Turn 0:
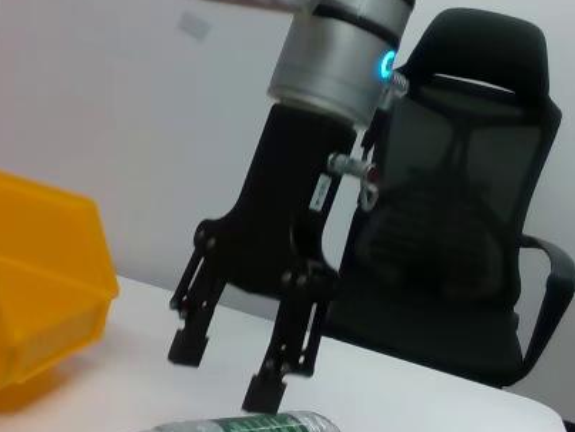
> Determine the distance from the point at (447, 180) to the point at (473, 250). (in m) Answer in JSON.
{"value_m": 0.20}
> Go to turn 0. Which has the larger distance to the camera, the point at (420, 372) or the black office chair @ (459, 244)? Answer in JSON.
{"value": "black office chair @ (459, 244)"}
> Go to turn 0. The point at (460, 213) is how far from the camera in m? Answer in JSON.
{"value_m": 2.31}
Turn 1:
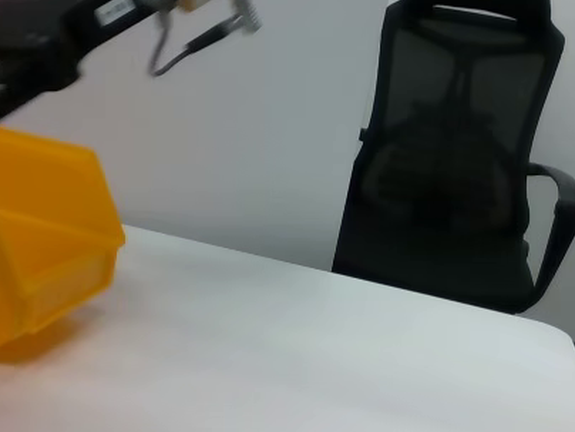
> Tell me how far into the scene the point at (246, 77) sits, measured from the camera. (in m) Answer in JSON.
{"value_m": 0.86}
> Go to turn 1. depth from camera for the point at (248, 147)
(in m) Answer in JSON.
{"value_m": 0.88}
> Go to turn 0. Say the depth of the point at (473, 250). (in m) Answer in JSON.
{"value_m": 2.30}
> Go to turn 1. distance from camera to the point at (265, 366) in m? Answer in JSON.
{"value_m": 0.61}
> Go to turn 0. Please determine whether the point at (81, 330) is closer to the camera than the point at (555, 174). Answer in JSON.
{"value": true}
